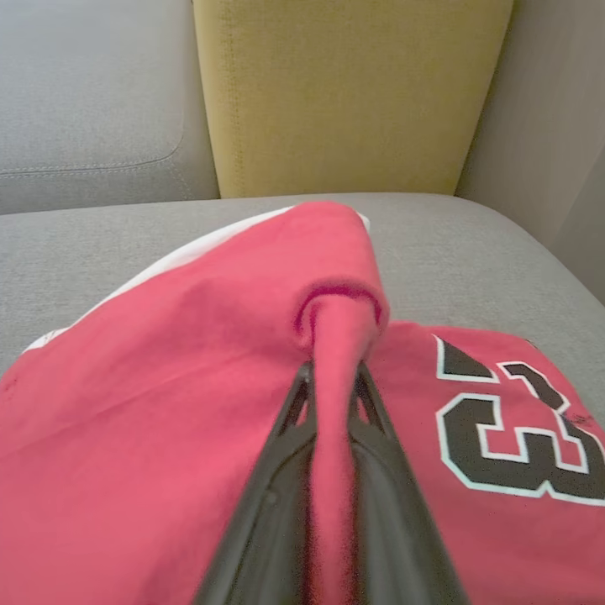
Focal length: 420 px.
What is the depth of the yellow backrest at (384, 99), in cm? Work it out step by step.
Actual size ≈ 30.9 cm
Edge pixels: (204, 99), (486, 99)
Size in the image = 486 - 204 = 282 px
Distance = focal length × actual size / size in the image = 420 × 30.9 / 282 = 46.0 cm
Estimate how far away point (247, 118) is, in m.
0.432
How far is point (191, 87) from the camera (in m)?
0.664
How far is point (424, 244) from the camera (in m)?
0.357
